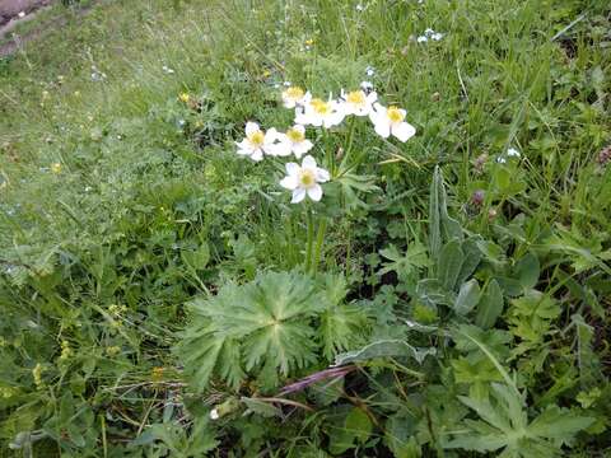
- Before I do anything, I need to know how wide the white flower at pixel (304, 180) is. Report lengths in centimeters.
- About 2.9 cm.
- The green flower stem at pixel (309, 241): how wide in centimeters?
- I'd say 0.4 cm.
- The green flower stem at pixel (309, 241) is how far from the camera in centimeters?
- Roughly 50.9 cm.
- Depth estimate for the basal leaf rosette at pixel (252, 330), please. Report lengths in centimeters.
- It's 46.2 cm away.
